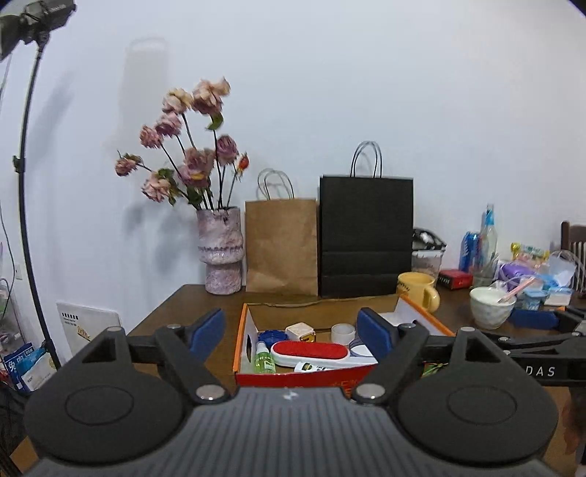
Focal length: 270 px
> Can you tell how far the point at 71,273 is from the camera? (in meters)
0.880 meters
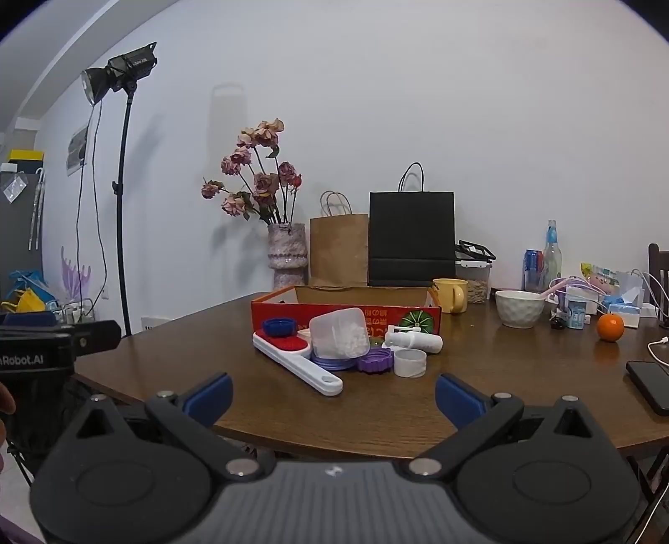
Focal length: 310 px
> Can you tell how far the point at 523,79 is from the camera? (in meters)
0.720 meters
